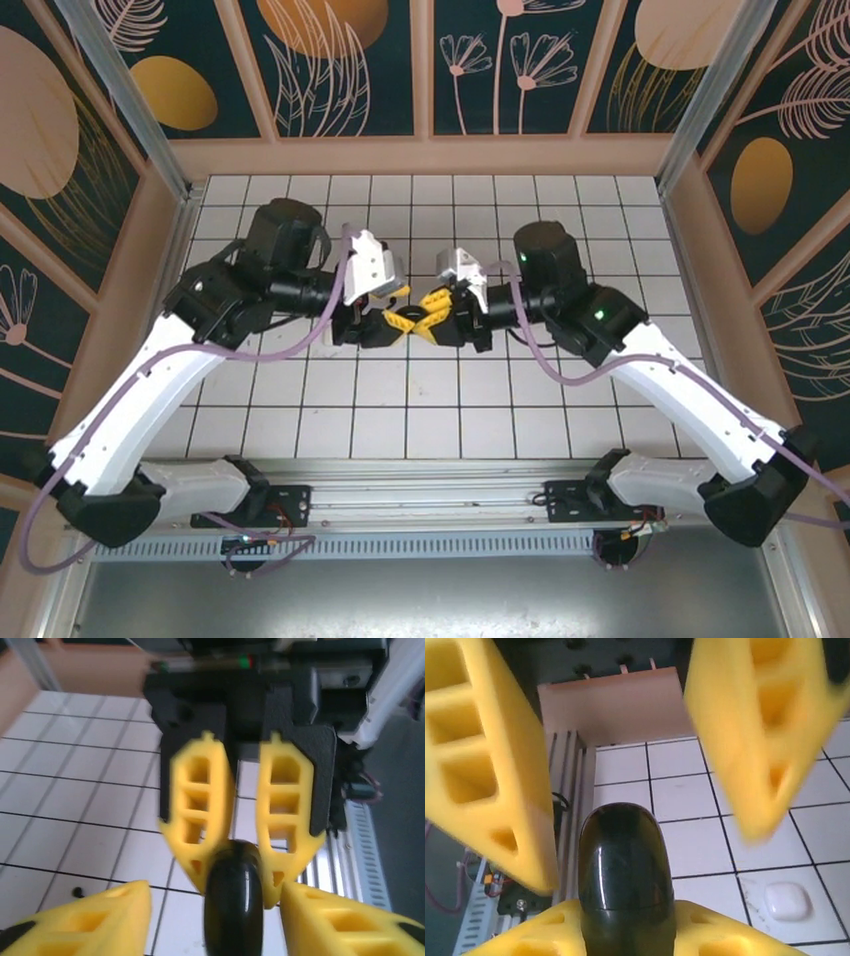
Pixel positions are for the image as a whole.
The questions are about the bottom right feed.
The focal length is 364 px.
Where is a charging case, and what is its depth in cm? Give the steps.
Position in the image: (787, 902)
Opposite edges: (765, 901), (809, 901)
Size in the image = 809 - 765 = 44 px
Physical size ≈ 5.3 cm
Depth = focal length · physical size / size in the image = 364 · 5.3 / 44 = 43.8 cm
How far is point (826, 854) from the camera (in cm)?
47.4
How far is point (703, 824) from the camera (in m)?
0.540
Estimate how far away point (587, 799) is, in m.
0.611
